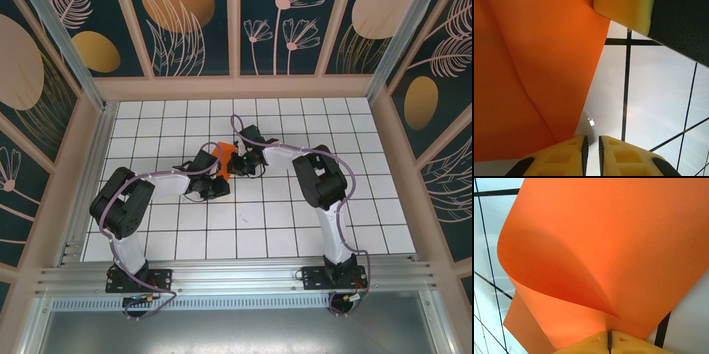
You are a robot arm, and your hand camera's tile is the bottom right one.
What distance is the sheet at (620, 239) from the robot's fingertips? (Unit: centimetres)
The gap from the gripper tips to the sheet at (620, 239) is around 5.6 cm.
